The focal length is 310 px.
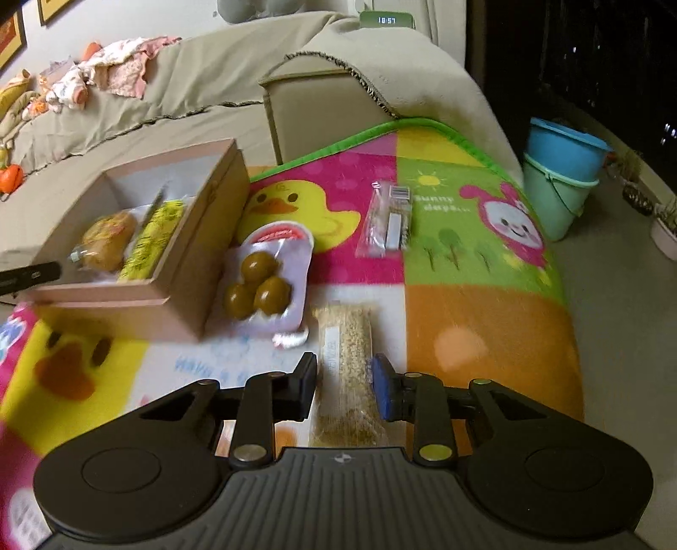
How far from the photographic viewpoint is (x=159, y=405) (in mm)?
71

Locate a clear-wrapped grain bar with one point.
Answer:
[345, 338]

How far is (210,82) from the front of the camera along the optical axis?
0.776 meters

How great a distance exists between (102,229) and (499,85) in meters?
0.793

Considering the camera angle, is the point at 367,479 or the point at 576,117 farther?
the point at 576,117

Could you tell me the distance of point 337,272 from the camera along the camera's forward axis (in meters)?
0.244

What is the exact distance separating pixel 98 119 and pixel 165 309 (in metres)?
1.263

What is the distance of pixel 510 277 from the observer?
230 mm

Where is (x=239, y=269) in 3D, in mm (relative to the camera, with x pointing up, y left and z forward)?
(13, 80, 233)

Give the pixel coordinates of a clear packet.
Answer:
[387, 220]

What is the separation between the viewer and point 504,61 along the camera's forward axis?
0.500 meters

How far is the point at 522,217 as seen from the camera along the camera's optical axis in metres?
0.295

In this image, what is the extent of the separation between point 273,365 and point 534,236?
0.277 meters

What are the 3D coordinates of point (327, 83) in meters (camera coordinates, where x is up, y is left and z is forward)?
(0.224, 0.018, 0.297)

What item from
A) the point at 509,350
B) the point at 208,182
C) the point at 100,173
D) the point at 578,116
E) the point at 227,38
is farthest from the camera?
the point at 578,116

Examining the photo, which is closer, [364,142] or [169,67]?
[364,142]

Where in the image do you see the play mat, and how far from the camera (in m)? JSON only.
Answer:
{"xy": [486, 317], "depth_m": 0.204}

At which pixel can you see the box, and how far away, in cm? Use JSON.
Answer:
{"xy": [220, 198], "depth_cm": 25.3}

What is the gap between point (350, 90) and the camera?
0.984 feet

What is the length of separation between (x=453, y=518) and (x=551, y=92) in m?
3.436

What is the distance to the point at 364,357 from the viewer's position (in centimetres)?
14.6
